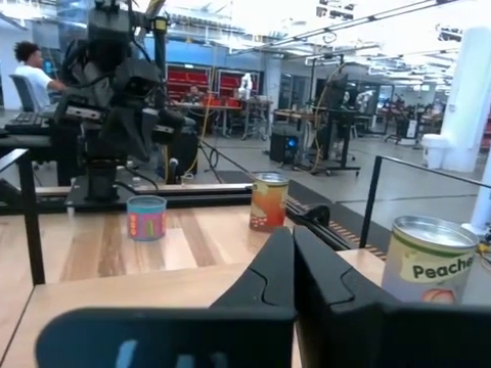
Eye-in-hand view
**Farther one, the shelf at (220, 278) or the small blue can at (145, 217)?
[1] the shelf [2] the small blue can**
[2] the small blue can

